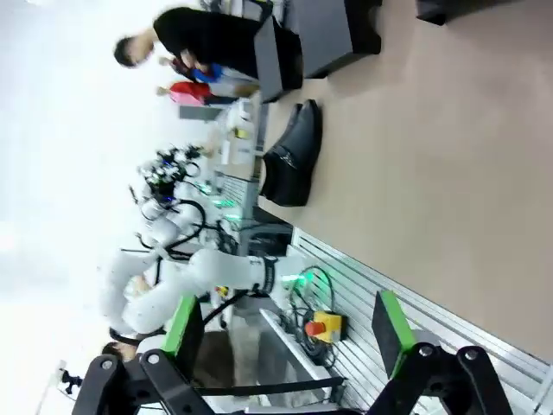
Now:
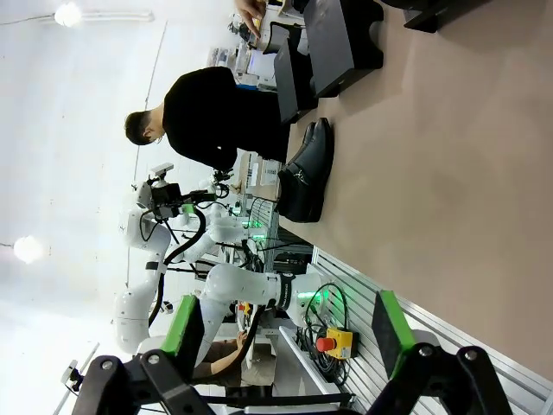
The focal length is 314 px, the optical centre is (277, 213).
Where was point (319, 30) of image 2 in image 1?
[313, 11]
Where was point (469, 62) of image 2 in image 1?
[480, 59]
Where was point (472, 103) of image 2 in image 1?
[482, 100]
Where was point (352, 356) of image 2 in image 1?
[341, 339]
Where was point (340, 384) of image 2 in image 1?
[328, 367]
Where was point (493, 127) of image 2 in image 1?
[504, 126]
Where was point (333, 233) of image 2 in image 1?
[320, 218]
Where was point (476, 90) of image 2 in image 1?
[487, 87]
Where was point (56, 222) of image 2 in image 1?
[25, 207]
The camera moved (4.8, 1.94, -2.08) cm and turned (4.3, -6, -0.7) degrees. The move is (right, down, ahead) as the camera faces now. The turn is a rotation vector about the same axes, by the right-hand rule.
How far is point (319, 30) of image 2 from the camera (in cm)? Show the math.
In image 1: (313, 11)
Lens distortion: too large to triangulate
Depth by eye ≈ 63.2 cm
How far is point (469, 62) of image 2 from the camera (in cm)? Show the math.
In image 1: (480, 59)
Lens distortion: too large to triangulate
Depth by eye ≈ 30.6 cm
